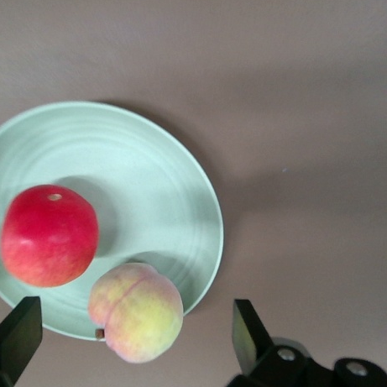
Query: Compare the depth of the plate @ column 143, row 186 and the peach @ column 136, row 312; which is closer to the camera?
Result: peach
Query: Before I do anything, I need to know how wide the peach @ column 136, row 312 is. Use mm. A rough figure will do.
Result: 65
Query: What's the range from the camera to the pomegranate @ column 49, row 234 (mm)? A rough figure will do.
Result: 232
